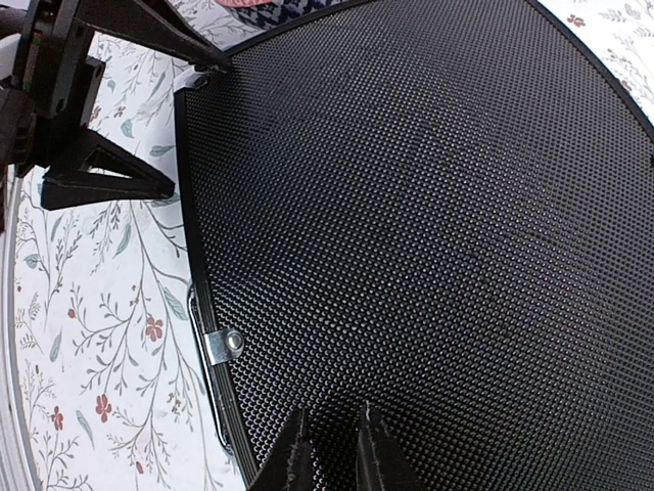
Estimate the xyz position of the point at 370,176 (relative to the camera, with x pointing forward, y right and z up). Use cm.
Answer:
(11.8, 1.4, 2.3)

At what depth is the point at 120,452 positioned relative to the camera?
0.170 m

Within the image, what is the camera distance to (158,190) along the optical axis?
0.186 metres

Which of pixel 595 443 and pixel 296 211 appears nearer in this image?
pixel 595 443

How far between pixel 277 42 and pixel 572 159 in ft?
0.475

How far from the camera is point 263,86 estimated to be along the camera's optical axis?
14.6cm

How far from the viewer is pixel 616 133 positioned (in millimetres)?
100

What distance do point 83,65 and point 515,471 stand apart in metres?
0.259

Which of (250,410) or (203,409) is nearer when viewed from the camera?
(250,410)

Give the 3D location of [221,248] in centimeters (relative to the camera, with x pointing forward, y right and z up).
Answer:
(12.3, -3.9, -0.2)

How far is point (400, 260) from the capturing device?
10.7 cm

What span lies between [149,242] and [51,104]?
116 mm

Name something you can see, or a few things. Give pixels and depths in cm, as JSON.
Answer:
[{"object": "small silver clip", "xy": [225, 345], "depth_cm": 11.0}, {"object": "lid", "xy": [429, 205], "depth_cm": 11.0}]

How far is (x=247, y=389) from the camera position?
104mm

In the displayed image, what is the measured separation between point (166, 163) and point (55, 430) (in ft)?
0.751

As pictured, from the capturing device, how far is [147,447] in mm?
168

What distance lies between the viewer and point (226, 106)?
0.147 m

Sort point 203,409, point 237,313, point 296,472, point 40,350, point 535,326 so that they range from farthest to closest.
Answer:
point 40,350 > point 203,409 > point 237,313 > point 535,326 > point 296,472
